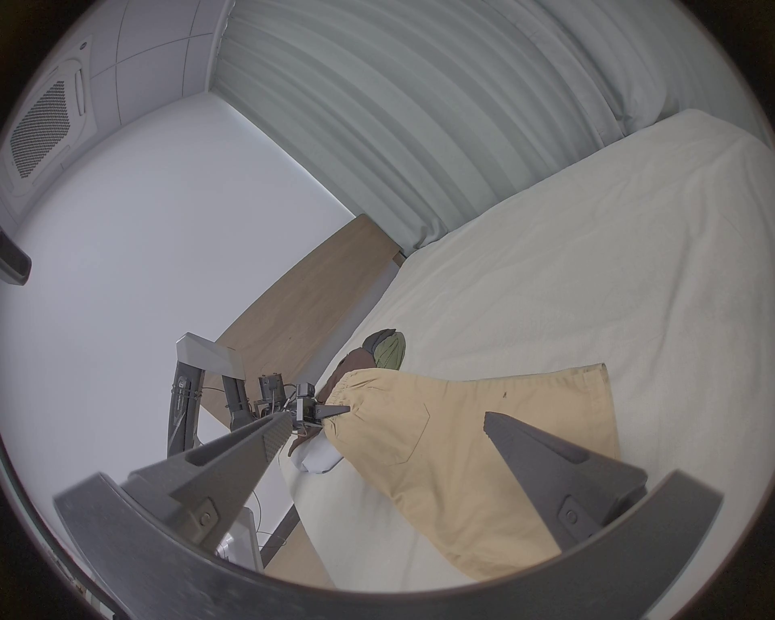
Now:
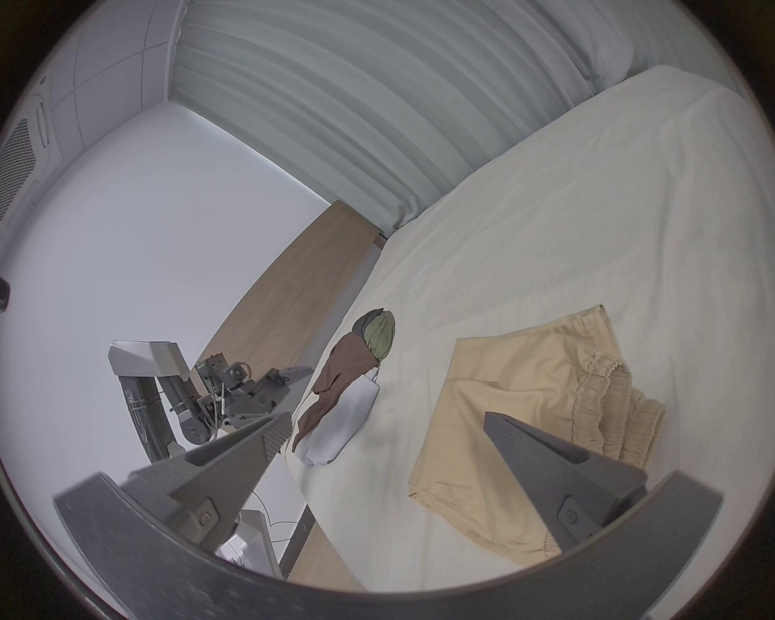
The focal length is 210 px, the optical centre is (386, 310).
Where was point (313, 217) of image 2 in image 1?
[337, 228]
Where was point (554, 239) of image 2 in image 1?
[569, 288]
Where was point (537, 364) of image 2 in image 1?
[535, 412]
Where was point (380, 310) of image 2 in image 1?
[393, 331]
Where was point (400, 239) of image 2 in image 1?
[418, 261]
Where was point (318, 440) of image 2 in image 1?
[316, 449]
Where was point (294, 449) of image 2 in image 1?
[290, 454]
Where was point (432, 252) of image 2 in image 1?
[450, 280]
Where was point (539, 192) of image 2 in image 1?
[561, 236]
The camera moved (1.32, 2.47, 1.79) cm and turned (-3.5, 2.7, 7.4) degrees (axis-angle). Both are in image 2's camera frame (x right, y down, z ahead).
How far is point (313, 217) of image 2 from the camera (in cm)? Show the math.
Match in image 1: (337, 228)
Lens distortion: too large to triangulate
Depth by eye ≈ 130.6 cm
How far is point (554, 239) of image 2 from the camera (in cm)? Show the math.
Match in image 1: (569, 288)
Lens distortion: too large to triangulate
Depth by eye ≈ 29.9 cm
